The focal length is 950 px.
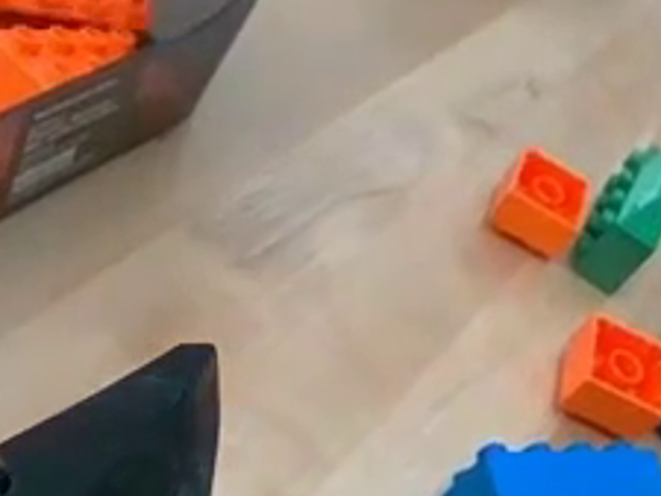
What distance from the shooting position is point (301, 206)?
13.88 inches

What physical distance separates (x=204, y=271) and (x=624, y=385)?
15.0 cm

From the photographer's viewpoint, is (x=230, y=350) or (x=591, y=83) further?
(x=591, y=83)

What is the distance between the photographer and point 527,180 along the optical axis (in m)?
0.384

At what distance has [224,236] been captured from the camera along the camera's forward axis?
0.330 meters

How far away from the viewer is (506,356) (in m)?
0.345

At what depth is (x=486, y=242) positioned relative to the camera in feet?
1.239

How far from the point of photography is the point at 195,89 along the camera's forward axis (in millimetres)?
335

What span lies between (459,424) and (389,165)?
116 millimetres

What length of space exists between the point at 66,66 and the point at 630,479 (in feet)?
0.686

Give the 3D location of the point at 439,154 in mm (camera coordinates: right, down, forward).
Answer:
(46, -40, 401)

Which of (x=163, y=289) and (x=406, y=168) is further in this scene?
(x=406, y=168)

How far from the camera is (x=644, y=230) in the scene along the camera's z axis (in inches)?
14.58

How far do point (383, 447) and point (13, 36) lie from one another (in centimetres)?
16.7

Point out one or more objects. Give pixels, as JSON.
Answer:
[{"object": "orange-brick bin", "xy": [107, 51]}]

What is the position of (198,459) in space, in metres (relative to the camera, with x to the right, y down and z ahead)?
(-0.013, 0.021, 0.097)

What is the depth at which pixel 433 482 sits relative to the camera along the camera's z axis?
300 mm

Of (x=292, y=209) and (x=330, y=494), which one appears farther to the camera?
(x=292, y=209)
